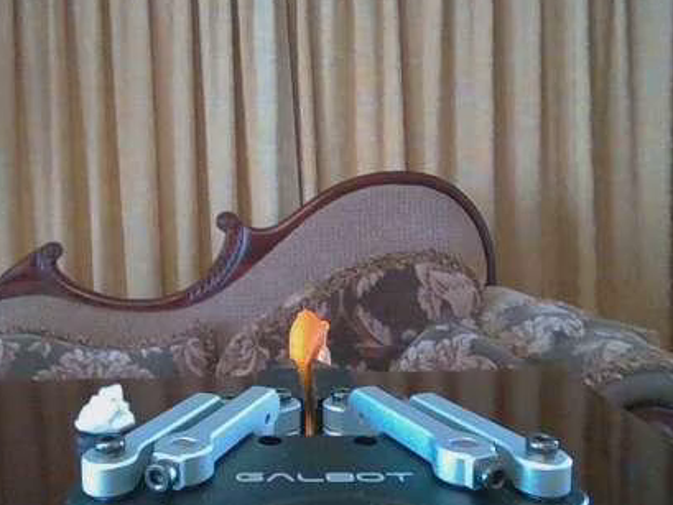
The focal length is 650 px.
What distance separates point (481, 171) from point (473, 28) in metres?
0.55

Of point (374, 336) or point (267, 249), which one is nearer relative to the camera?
point (374, 336)

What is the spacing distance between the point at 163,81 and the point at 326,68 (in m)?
0.63

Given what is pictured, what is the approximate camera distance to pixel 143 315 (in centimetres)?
192.9

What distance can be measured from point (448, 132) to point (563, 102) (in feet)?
1.48

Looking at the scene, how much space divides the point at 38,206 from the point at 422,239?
4.948ft

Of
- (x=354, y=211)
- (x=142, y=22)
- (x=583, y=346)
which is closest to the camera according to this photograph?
(x=583, y=346)

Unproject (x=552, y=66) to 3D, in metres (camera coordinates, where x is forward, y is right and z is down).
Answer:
(2.546, 0.826, -0.720)

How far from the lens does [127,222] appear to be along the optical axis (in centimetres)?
244.6

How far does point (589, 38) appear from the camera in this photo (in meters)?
2.52

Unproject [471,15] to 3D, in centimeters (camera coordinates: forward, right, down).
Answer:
(249.6, 51.4, -91.0)

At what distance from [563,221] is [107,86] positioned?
1844 millimetres

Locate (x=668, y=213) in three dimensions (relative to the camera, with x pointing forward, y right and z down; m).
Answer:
(2.610, 1.277, -0.155)

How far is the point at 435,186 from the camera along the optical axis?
198.7 cm

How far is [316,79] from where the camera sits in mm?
2460

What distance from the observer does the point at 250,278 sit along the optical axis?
6.408 ft

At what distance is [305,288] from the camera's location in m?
1.78

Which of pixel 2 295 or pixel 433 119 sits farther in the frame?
pixel 433 119

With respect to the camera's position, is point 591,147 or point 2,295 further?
point 591,147

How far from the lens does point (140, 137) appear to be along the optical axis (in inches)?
94.63

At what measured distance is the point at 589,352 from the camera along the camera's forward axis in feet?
4.13

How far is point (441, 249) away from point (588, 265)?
900 mm

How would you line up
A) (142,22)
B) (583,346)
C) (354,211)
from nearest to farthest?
1. (583,346)
2. (354,211)
3. (142,22)
